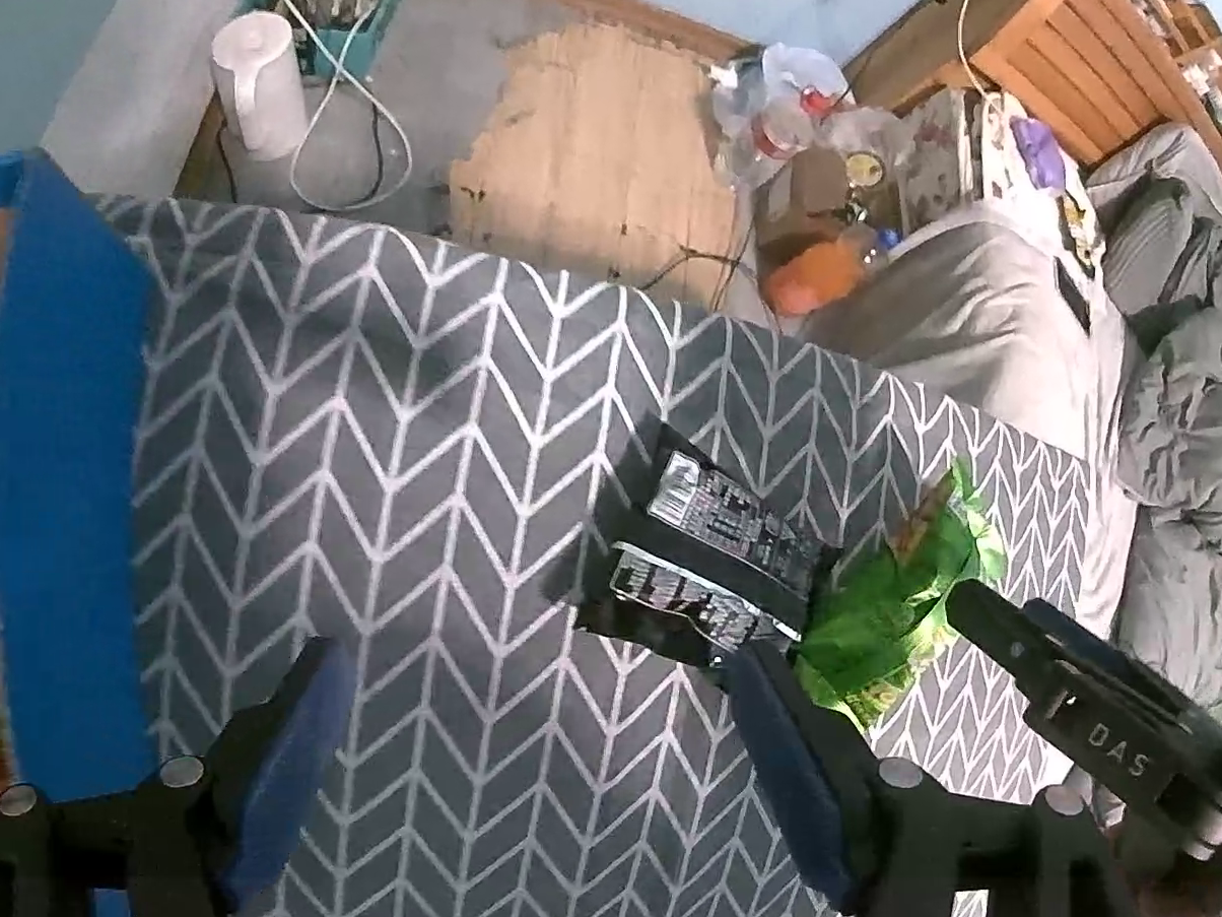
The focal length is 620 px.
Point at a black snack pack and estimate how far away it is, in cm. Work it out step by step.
Pixel: (707, 574)
Edge pixels: (673, 659), (748, 488)
Size in pixels = √((748 − 673)² + (659 − 488)²) = 187 px
Real size ≈ 7.7 cm
Distance from the camera = focal length × real size ÷ size in pixels = 620 × 7.7 ÷ 187 = 25.5 cm
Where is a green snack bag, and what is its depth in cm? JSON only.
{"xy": [877, 629], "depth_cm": 24.4}
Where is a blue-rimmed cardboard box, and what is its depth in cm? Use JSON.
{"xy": [31, 248], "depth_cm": 11.8}
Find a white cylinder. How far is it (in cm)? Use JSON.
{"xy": [257, 65], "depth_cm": 64.4}
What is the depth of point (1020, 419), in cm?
65.9
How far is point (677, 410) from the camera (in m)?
0.267
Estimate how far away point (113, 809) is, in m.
0.062
